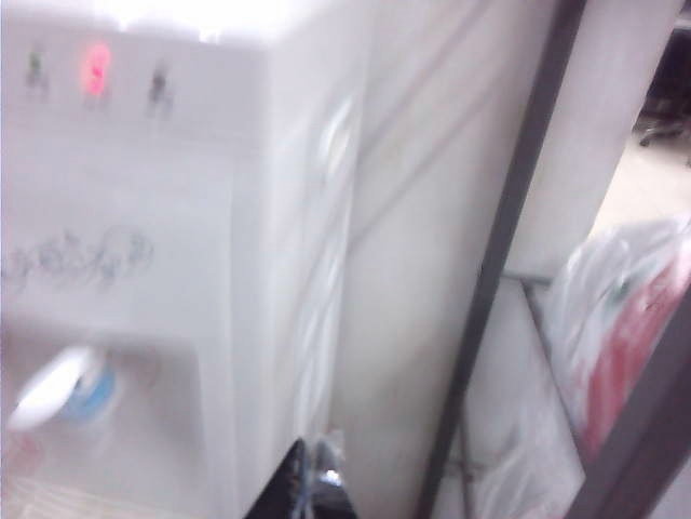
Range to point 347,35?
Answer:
Around 12.0 in.
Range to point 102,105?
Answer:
Around 7.2 in.
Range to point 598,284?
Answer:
Around 15.0 in.
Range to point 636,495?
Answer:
Around 7.4 in.
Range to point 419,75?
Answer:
Around 17.6 in.
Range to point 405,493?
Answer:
Around 29.0 in.
